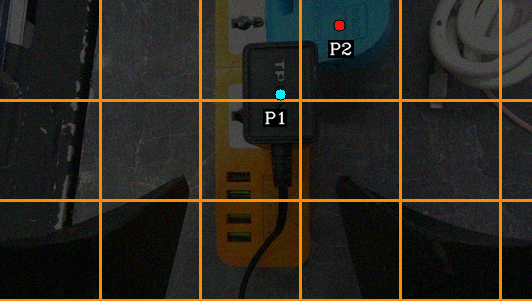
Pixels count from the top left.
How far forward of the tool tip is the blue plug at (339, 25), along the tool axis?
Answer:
About 27 millimeters.
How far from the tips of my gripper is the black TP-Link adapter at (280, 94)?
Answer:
About 69 millimeters.
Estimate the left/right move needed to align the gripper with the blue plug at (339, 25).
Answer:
32 millimeters to the right.
